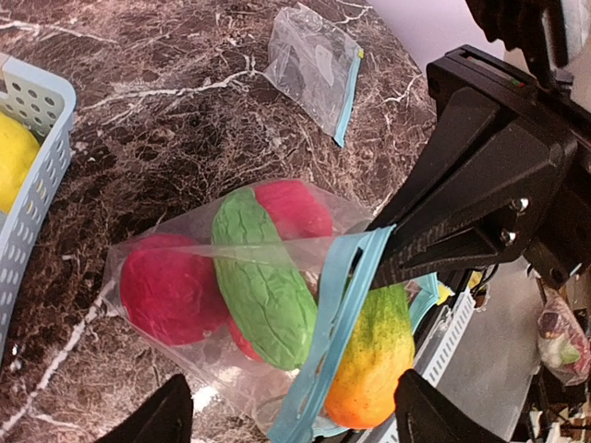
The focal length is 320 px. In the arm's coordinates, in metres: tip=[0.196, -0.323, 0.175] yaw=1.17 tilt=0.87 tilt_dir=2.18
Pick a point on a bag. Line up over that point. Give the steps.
Bag: pixel (315, 59)
Spot straight below the gripper: (295, 390)
Error right in the image ≈ 0.125 m
Error up in the image ≈ 0.322 m
Image right, in the arm's axes = (cos(yaw), sin(yaw)) = (cos(1.17), sin(1.17)) = (0.390, 0.921)
Image up, in the arm's axes = (-sin(yaw), cos(yaw)) = (-0.921, 0.390)
Move = error right × image right + error up × image up = 0.125 × (0.390, 0.921) + 0.322 × (-0.921, 0.390) = (-0.248, 0.241) m
Goal = tip + move = (0.196, -0.323) + (-0.248, 0.241) = (-0.052, -0.082) m
Distance to move = √((-0.248)² + 0.241²) = 0.346 m
Lined up to begin with (within 0.02 m)? 0.346 ≥ 0.02, so no
